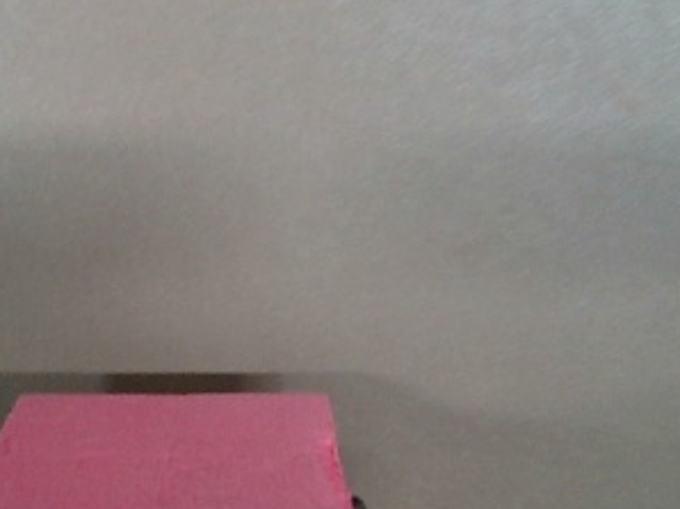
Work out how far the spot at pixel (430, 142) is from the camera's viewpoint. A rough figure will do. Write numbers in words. one hundred ninety-one millimetres
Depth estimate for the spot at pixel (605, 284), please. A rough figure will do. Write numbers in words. two hundred millimetres
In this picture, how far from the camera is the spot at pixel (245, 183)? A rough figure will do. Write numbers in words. one hundred eighty-nine millimetres
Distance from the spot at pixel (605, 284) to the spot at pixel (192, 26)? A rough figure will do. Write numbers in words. one hundred five millimetres
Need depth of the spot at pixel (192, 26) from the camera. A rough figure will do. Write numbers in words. one hundred eighty-two millimetres
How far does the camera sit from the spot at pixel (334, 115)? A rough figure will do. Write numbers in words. one hundred eighty-eight millimetres
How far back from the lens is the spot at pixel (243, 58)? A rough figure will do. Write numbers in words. one hundred eighty-four millimetres
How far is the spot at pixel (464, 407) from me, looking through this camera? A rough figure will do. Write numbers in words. two hundred two millimetres
